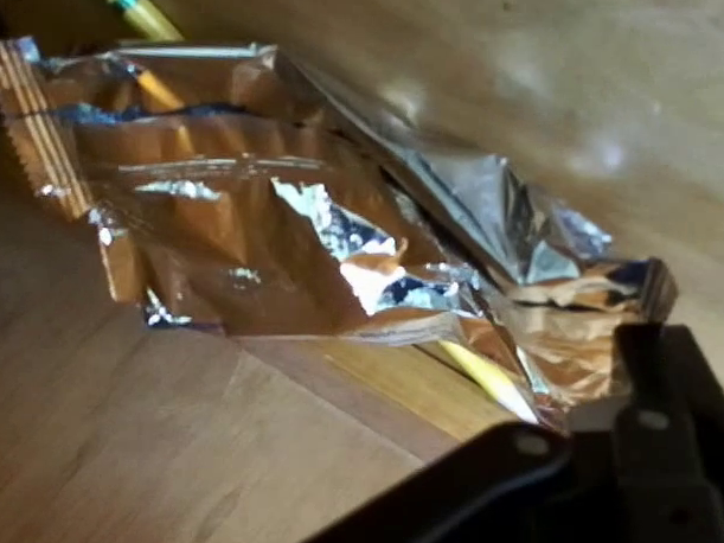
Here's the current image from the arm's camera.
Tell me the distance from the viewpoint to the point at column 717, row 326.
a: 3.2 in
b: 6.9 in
b
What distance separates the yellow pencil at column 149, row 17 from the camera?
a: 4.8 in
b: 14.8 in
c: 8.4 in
c
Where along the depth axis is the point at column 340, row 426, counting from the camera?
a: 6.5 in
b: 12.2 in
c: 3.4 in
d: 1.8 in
b
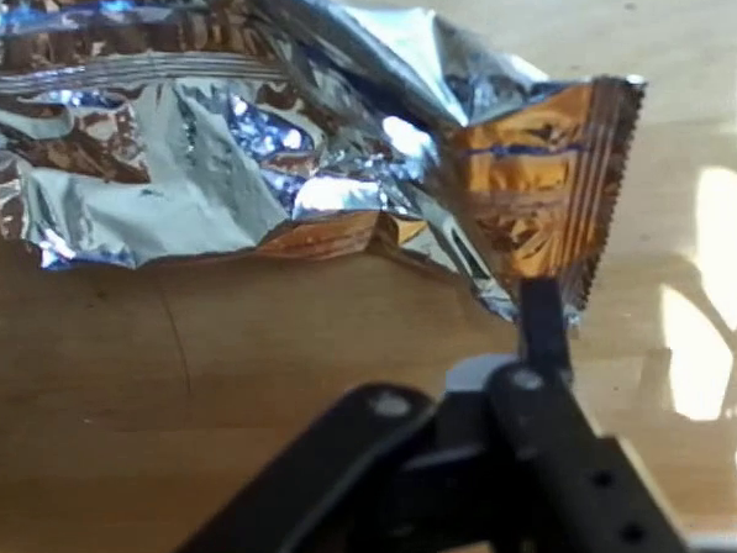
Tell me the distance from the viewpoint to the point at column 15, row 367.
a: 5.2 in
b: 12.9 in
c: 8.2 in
b
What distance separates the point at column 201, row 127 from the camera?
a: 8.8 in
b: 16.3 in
a
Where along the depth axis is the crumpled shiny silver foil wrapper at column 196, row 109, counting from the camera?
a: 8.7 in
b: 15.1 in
a
